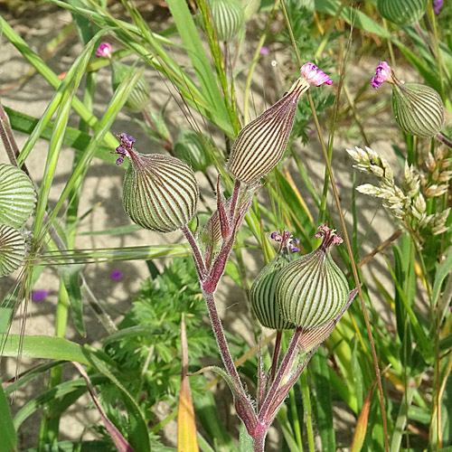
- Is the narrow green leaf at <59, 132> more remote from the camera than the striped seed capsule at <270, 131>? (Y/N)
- Y
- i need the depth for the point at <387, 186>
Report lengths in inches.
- Somewhere near 7.8 inches.
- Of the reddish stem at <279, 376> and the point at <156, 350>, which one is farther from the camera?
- The point at <156, 350> is deeper.
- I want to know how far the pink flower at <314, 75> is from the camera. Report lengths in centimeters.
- That's 16.5 centimeters.
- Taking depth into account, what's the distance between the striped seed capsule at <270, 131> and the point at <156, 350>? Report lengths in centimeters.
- roughly 9.3 centimeters
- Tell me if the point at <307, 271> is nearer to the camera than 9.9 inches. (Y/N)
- Y
